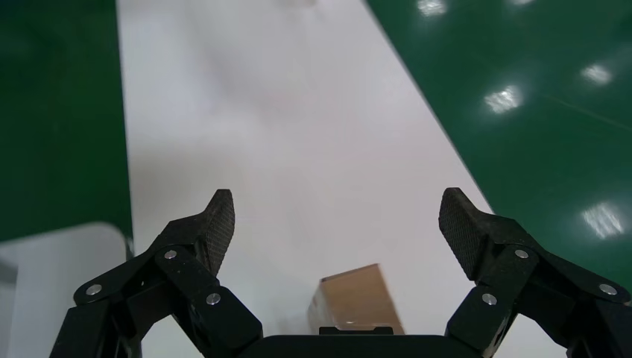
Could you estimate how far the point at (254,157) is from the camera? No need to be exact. 0.57 metres
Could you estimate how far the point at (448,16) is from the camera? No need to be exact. 0.72 metres
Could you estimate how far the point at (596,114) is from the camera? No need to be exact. 0.62 metres
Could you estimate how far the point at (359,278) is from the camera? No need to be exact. 0.25 metres
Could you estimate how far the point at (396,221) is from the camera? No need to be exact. 0.53 metres
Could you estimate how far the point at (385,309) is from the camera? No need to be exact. 0.24 metres
